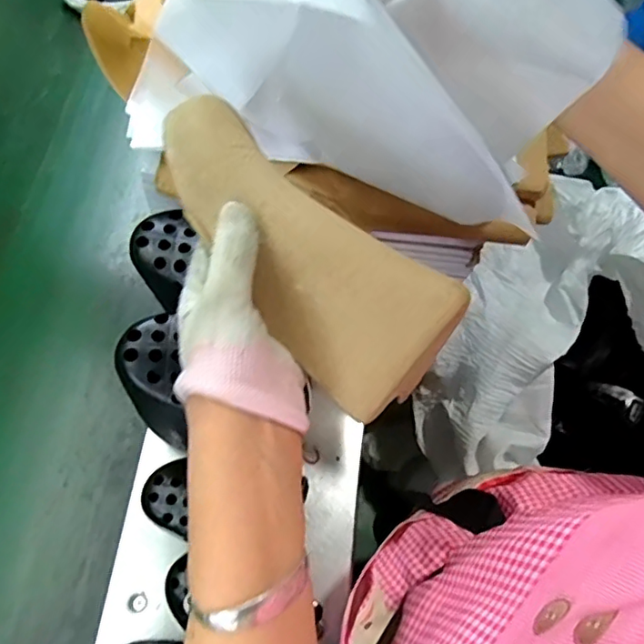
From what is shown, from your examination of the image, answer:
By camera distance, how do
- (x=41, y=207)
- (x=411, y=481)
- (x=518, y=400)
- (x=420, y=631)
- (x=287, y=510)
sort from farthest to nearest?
(x=411, y=481) → (x=518, y=400) → (x=41, y=207) → (x=420, y=631) → (x=287, y=510)

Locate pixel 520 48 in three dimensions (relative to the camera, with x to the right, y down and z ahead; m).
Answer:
(0.114, -0.157, 0.317)

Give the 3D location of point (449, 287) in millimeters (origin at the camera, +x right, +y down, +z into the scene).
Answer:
(66, -18, 285)

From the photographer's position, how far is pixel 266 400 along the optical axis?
262mm

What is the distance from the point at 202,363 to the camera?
10.07 inches

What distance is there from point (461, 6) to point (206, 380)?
262 mm

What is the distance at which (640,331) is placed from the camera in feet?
2.839

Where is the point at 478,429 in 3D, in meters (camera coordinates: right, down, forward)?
(0.241, 0.166, 0.850)

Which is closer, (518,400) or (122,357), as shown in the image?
(122,357)

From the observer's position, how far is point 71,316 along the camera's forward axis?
0.720 meters

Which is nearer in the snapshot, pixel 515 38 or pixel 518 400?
pixel 515 38

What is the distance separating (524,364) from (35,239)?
0.706 meters

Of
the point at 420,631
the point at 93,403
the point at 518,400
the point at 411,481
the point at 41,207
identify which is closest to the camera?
the point at 420,631

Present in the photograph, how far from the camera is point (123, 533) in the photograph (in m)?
0.568

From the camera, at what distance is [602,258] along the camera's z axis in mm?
817

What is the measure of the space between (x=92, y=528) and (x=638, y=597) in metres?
0.541

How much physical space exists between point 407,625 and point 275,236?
0.223 metres

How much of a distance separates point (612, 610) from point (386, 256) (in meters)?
0.180

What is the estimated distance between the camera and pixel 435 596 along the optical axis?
1.000ft

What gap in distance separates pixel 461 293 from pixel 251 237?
0.369 feet

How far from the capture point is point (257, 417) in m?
0.260

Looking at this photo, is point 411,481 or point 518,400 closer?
point 518,400

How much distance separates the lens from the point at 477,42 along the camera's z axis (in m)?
0.333
